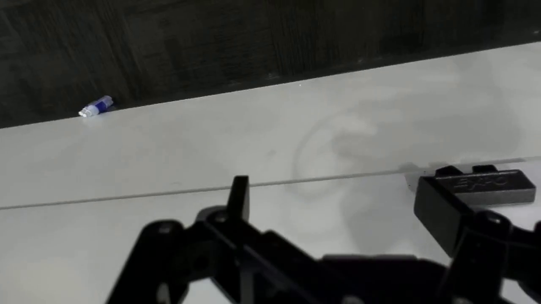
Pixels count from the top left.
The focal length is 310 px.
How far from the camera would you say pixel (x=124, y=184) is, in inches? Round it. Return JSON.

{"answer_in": 30}

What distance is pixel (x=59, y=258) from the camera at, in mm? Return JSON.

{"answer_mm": 569}

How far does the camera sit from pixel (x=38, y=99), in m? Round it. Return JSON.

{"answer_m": 1.65}

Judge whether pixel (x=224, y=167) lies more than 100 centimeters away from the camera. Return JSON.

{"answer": false}

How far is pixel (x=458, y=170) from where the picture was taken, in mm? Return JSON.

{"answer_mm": 506}

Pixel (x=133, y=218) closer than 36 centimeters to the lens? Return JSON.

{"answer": false}

